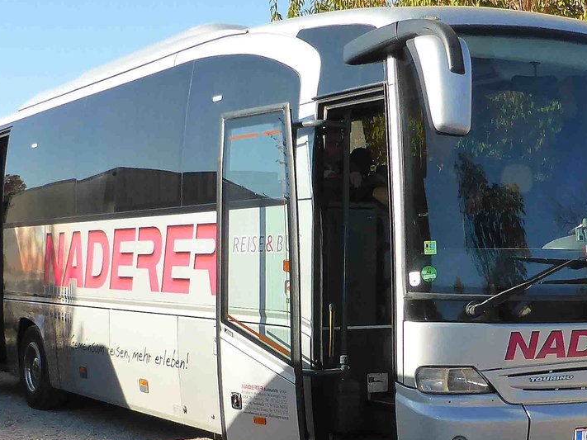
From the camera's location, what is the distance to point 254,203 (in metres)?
8.15

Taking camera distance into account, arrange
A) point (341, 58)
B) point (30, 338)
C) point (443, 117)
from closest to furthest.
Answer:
point (443, 117), point (341, 58), point (30, 338)

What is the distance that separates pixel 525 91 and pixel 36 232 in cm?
750

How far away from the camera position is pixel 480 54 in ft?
23.2

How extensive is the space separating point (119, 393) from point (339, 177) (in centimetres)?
424

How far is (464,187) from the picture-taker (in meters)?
6.86

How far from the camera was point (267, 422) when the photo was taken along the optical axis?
7.82 metres

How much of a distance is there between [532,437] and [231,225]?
297cm

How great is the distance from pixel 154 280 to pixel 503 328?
13.4 ft

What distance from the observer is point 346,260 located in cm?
765

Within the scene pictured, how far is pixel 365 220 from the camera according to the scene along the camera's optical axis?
777 cm

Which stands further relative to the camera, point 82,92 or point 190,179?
point 82,92

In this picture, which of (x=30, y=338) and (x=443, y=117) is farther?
(x=30, y=338)

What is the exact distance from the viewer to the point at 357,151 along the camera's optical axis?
25.1ft

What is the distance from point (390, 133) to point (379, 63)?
0.52m

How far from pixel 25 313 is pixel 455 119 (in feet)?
28.6

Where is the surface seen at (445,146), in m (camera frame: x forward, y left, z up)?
(6.90, -0.98, 0.47)

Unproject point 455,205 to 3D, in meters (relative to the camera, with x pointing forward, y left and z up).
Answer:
(6.84, -1.03, 0.09)

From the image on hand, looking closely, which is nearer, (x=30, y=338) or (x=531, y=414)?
(x=531, y=414)

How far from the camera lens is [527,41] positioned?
7.23 meters

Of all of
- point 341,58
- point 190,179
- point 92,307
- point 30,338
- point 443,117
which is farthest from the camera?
point 30,338

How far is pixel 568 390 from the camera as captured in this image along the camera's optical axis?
688cm

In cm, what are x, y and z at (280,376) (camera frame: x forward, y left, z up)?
(770, 9, -112)
